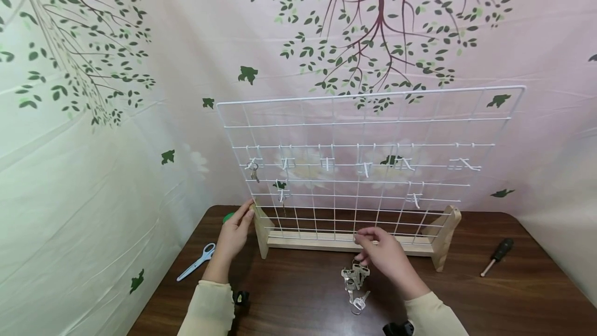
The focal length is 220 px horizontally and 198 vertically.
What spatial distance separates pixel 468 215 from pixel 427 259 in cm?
22.9

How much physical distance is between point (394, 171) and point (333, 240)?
0.267 metres

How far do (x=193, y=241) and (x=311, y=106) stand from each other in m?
0.592

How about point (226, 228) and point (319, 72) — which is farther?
point (226, 228)

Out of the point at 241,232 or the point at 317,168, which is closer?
the point at 241,232

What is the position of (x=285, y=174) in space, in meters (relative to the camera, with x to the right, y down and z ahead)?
(-0.030, 0.022, 0.665)

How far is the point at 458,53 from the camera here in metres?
0.365

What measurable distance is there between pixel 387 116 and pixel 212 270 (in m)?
0.510

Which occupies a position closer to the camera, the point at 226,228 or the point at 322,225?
the point at 226,228

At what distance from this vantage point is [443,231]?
0.496 m

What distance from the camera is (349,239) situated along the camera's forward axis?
59.5 cm

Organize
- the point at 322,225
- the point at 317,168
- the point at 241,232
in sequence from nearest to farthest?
the point at 241,232 < the point at 317,168 < the point at 322,225

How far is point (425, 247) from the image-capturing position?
566mm

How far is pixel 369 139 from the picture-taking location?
1.630 ft

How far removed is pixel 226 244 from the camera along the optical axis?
0.462 meters

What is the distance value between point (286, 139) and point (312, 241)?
0.329 meters

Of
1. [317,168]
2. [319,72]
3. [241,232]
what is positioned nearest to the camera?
[319,72]

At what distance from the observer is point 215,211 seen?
810 mm

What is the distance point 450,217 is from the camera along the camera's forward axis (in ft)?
1.515

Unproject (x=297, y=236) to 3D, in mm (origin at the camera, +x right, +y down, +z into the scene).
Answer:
(5, 220, 619)

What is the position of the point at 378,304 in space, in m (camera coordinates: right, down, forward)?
(0.190, 0.343, 0.487)

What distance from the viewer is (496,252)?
55.5cm

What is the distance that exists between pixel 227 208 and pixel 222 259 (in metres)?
0.431
